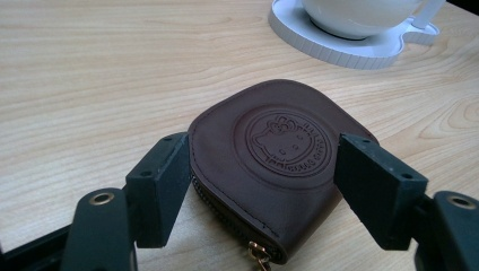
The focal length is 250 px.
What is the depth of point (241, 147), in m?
0.132
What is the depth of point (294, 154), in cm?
13.4
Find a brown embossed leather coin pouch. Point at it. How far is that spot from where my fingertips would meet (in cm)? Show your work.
Where the fingertips would meet: pixel (260, 151), depth ≈ 11.4 cm
Brown embossed leather coin pouch: pixel (264, 134), depth ≈ 14.0 cm
Forward = object depth − fingertip depth = 14.0 − 11.4 = 2.6 cm
Right of the fingertips ≈ 0.5 cm
Down from the fingertips ≈ -0.8 cm
Distance = √(forward² + right² + down²) = √(2.6² + 0.5² + (-0.8)²) = 2.8 cm
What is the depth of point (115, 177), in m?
0.135
